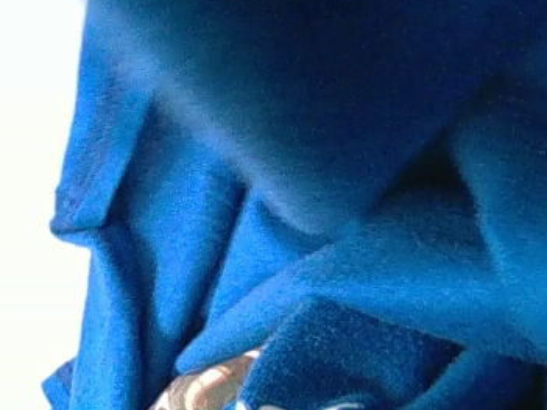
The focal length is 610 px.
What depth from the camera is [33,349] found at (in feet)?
1.057

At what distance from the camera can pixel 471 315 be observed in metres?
0.075

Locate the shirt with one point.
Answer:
[427,164]

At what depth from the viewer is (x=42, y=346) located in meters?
0.321

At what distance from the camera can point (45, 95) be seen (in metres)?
0.400

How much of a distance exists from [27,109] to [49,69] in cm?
3.3

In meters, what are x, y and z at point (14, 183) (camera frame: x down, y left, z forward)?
(-0.014, 0.164, 0.376)

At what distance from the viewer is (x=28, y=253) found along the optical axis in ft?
1.149

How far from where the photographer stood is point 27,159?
1.252 ft

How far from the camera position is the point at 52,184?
1.204 ft

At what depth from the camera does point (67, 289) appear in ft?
1.089

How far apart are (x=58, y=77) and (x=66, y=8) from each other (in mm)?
60

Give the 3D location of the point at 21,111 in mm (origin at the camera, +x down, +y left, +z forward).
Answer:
(-63, 170, 401)
